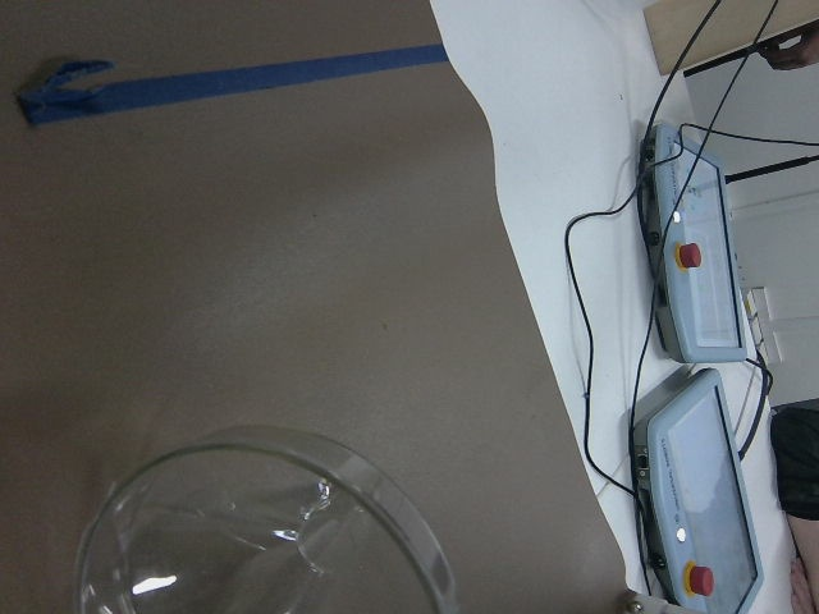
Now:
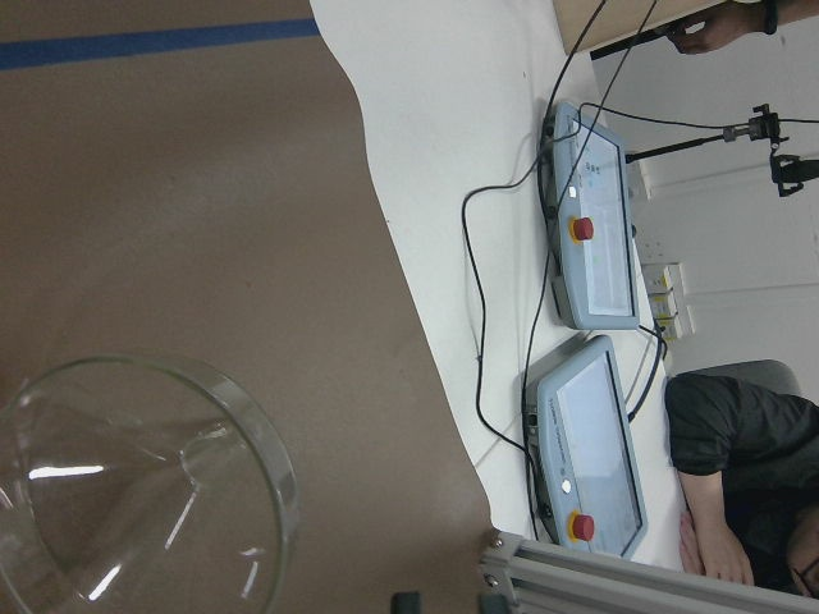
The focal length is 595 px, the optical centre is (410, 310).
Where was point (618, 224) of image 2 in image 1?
[721, 249]
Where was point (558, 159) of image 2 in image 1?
[660, 183]
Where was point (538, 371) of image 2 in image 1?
[646, 408]
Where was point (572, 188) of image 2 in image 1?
[676, 213]
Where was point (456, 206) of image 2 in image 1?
[559, 235]
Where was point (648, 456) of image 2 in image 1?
[757, 499]
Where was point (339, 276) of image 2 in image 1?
[471, 315]
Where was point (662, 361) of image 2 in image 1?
[767, 394]
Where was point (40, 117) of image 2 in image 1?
[189, 154]
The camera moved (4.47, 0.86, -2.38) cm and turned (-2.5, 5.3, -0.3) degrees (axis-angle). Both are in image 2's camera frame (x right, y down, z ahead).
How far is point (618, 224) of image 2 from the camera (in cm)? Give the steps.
Same point in image 1: (721, 249)
Lens distortion: small
Without the rotation = (721, 249) rotated by (2.5, -5.3, 0.3) degrees = (656, 227)
Parallax in x = 656 - 618 = 38 px
Pixels from centre = 656 - 410 = 246 px
Depth = (focal length · move right - pixels from centre · move ahead) / parallax = (595 · 4.47 - 246 · (-2.38)) / 38 = (2659.65 - (-585.48)) / 38 = 3245.13 / 38 = 85.4 cm
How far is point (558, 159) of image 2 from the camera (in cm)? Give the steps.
Same point in image 1: (660, 183)
Lens distortion: small
Without the rotation = (660, 183) rotated by (2.5, -5.3, 0.3) degrees = (600, 161)
Parallax in x = 600 - 558 = 42 px
Pixels from centre = 600 - 410 = 190 px
Depth = (focal length · move right - pixels from centre · move ahead) / parallax = (595 · 4.47 - 190 · (-2.38)) / 42 = (2659.65 - (-452.2)) / 42 = 3111.85 / 42 = 74.1 cm
